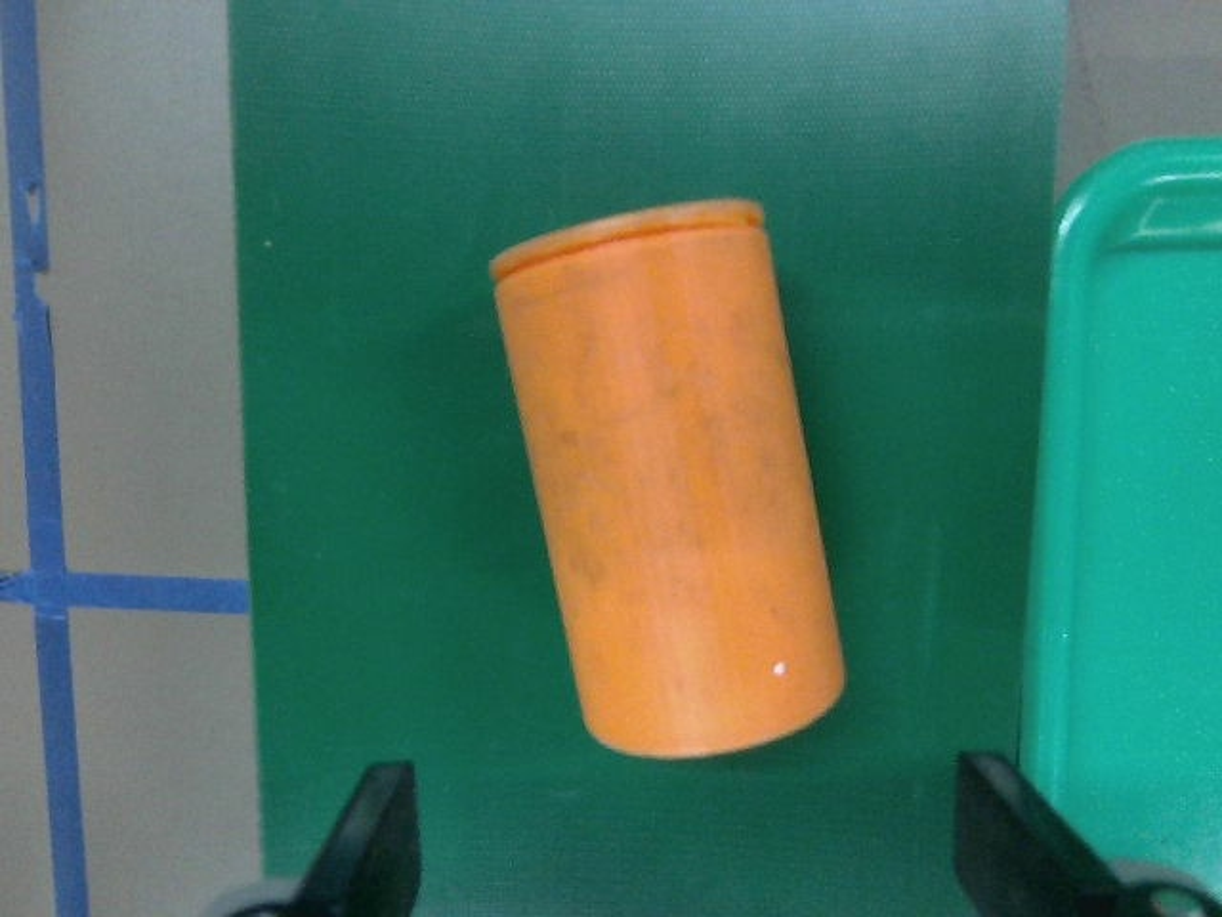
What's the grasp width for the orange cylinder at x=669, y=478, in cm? 4.4cm
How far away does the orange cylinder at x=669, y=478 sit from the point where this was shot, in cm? 13.3cm
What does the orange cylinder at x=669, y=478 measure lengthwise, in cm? 8.2cm
